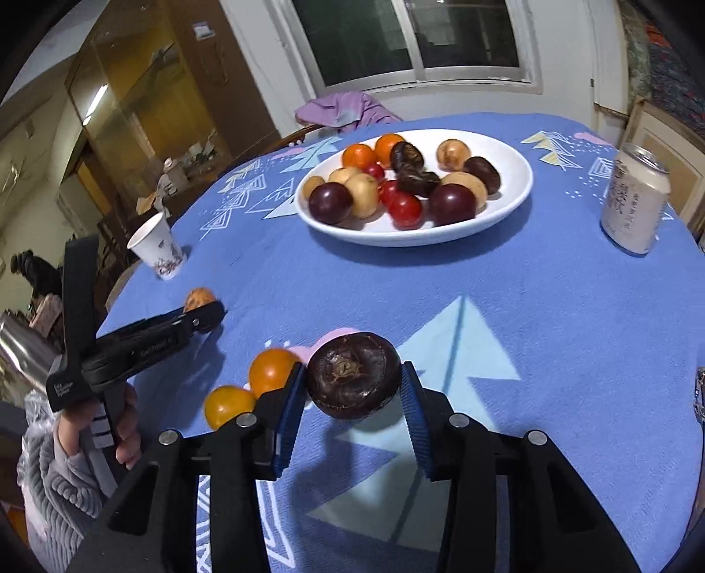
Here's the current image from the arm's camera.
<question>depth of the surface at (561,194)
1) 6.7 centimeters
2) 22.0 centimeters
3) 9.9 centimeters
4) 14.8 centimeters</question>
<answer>2) 22.0 centimeters</answer>
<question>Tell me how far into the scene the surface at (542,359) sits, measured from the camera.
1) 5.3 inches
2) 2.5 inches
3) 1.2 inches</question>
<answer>1) 5.3 inches</answer>
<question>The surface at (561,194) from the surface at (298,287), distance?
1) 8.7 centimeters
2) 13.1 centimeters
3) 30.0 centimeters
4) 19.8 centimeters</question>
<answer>3) 30.0 centimeters</answer>
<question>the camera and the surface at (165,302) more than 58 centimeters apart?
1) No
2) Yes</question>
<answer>1) No</answer>
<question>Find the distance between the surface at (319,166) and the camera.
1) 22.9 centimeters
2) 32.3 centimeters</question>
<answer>2) 32.3 centimeters</answer>
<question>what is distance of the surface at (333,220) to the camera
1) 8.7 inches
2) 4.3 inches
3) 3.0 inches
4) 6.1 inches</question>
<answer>1) 8.7 inches</answer>
